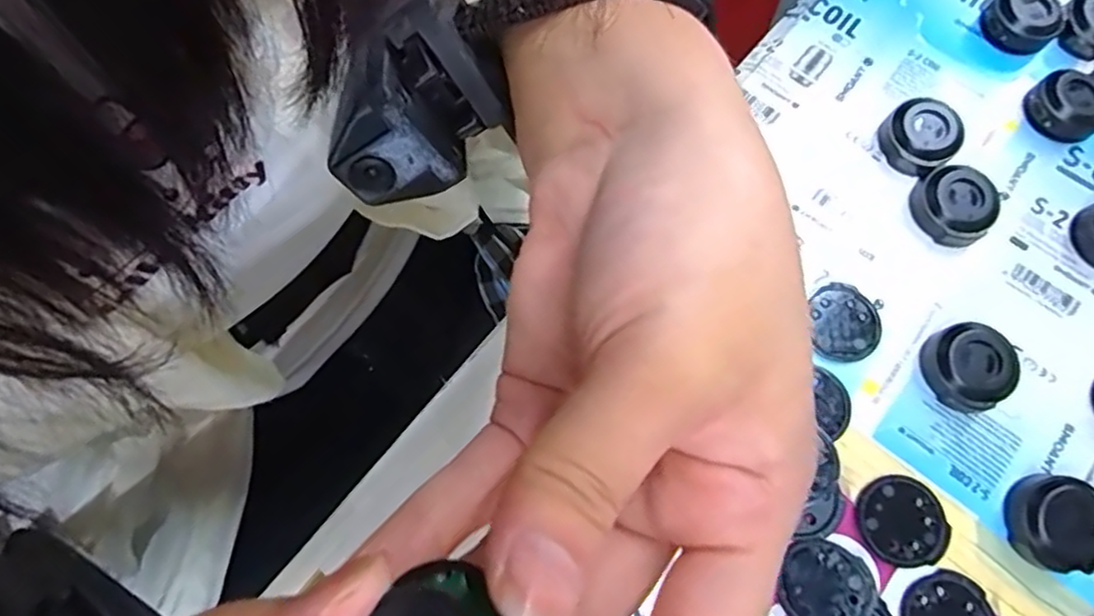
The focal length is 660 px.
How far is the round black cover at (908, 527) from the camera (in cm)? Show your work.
Opposite edges: (857, 524), (949, 524)
Real span ≈ 3.1 cm
Span in pixels = 949 - 857 = 92 px
Distance from the camera = focal length * real span / span in pixels = 660 * 3.1 / 92 = 22.2 cm
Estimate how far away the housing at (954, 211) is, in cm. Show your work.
Opposite edges: (909, 206), (1000, 206)
Real span ≈ 3.6 cm
Span in pixels = 1000 - 909 = 91 px
Distance from the camera = focal length * real span / span in pixels = 660 * 3.6 / 91 = 26.1 cm
